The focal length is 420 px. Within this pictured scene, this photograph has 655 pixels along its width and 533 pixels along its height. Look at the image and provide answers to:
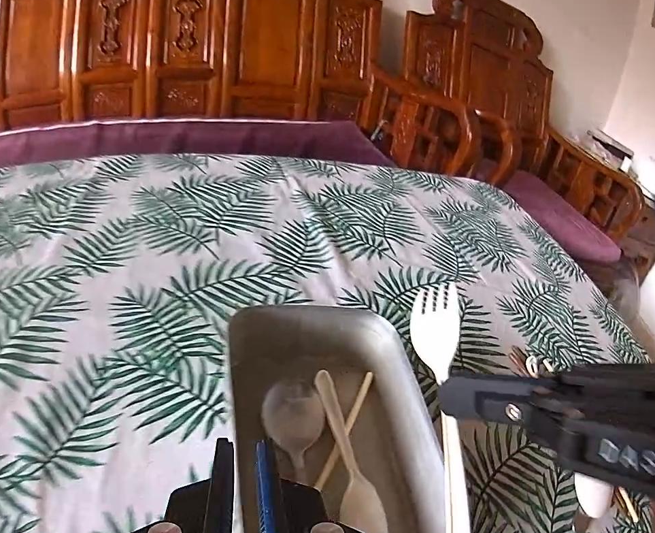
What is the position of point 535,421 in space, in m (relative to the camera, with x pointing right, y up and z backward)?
(0.074, -0.048, -0.125)

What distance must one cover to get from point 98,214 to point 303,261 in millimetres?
245

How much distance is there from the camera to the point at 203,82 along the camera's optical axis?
1125 millimetres

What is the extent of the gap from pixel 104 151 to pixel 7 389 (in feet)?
2.517

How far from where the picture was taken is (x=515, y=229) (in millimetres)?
692

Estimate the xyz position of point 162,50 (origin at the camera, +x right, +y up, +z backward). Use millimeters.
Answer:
(-435, 658, -1046)

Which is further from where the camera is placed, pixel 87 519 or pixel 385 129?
pixel 385 129

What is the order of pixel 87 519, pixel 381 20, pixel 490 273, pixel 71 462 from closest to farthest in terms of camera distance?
1. pixel 87 519
2. pixel 71 462
3. pixel 490 273
4. pixel 381 20

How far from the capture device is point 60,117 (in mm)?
1011

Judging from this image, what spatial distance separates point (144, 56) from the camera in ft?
3.388

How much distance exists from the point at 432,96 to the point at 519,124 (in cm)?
77.1

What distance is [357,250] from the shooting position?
0.482 metres

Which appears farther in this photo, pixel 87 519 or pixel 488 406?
pixel 87 519

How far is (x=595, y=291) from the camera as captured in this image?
0.608 metres

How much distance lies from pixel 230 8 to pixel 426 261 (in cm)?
102.5

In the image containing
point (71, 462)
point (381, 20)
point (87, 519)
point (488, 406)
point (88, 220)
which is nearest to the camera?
point (488, 406)

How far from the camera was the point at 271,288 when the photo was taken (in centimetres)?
38.9

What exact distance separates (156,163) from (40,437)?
453mm

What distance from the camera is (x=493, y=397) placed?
0.509ft

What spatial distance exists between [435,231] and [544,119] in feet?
4.418

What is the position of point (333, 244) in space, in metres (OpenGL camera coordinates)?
(0.007, 0.025, -0.474)

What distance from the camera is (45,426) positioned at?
0.711 ft
